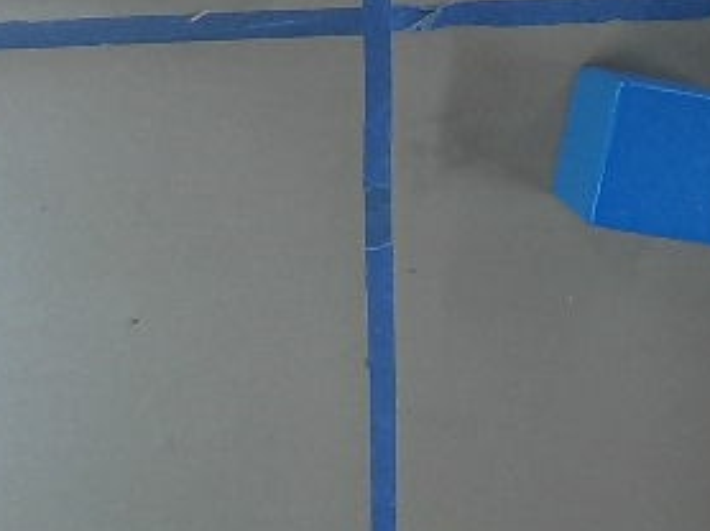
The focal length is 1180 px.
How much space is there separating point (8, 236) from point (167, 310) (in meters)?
0.065

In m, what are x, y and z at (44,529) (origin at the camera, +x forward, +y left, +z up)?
(0.464, 0.122, -0.104)

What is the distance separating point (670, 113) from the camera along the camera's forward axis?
389 millimetres

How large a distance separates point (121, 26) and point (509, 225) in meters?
0.161

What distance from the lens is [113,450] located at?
1.501ft

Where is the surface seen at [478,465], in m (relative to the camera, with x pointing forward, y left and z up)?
(0.471, -0.048, -0.078)

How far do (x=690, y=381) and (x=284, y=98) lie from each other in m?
0.192

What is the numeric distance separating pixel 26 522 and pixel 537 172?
0.239 metres

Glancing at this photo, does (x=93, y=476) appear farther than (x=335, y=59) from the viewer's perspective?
Yes

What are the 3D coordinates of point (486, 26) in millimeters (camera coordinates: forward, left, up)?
(427, -47, 86)

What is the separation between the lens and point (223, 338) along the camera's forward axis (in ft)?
1.475

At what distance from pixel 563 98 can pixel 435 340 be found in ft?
0.338

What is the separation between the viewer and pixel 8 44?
414 millimetres

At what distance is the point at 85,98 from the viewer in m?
0.421

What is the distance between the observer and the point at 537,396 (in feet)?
1.529

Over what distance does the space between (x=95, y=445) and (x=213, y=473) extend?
0.047 metres

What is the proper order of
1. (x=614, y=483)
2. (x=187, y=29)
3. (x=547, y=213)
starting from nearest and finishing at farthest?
(x=187, y=29) → (x=547, y=213) → (x=614, y=483)

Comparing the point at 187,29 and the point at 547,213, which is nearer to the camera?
the point at 187,29

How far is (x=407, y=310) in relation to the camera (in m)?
0.453

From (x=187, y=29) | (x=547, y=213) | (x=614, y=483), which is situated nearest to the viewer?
(x=187, y=29)

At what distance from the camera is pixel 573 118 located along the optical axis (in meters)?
0.429

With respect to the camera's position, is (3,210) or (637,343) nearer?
(3,210)

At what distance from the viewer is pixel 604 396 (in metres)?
0.468
